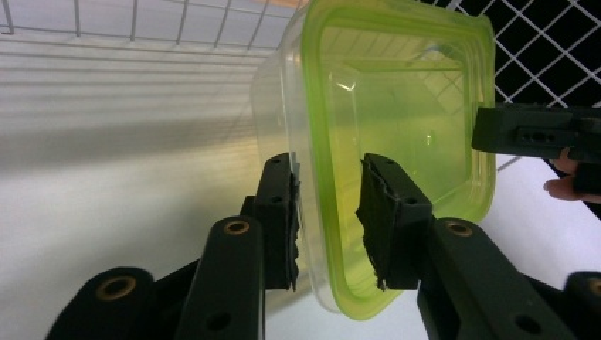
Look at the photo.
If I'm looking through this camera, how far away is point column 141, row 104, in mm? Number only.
155
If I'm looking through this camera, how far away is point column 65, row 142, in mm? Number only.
128
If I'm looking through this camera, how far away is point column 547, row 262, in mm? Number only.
274
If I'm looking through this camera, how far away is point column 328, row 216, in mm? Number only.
93
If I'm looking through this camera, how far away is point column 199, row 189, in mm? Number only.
144
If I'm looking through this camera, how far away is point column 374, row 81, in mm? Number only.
177
